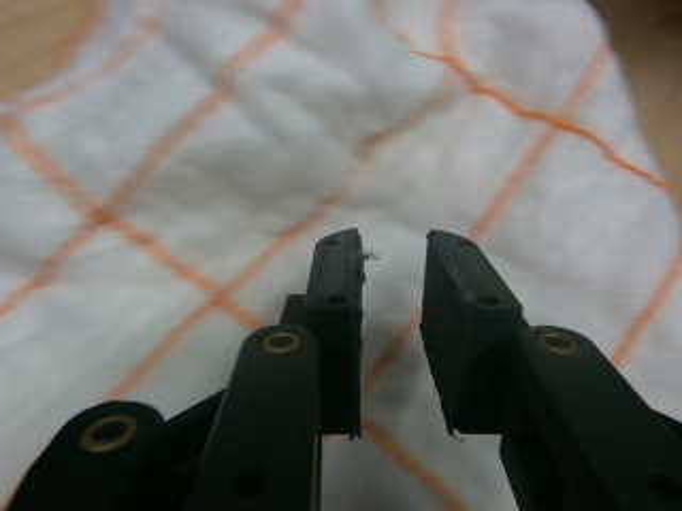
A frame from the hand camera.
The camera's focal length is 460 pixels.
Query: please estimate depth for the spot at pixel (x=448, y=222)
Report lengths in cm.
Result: 13.6 centimetres.
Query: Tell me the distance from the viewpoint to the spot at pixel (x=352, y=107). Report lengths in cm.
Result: 15.7 centimetres.
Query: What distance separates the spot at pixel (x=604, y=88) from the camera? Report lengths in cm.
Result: 16.1 centimetres.
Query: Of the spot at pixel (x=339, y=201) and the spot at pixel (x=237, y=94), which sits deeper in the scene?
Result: The spot at pixel (x=237, y=94).
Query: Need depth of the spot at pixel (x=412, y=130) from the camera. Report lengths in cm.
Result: 15.2 centimetres.
